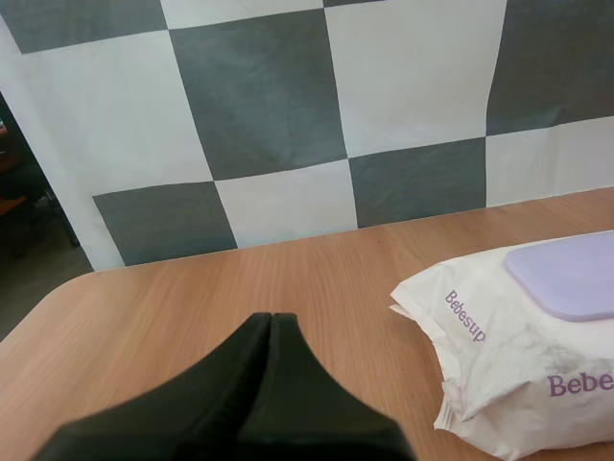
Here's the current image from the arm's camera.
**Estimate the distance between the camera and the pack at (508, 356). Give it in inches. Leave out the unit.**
7.0

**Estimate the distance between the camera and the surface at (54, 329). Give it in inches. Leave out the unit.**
14.8

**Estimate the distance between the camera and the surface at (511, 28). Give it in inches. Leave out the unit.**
13.0

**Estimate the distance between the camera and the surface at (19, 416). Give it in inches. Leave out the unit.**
11.3

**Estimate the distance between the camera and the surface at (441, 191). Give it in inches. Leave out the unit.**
16.9

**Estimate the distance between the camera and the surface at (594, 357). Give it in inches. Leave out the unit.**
6.5

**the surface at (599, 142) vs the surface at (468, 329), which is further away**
surface at (599, 142)

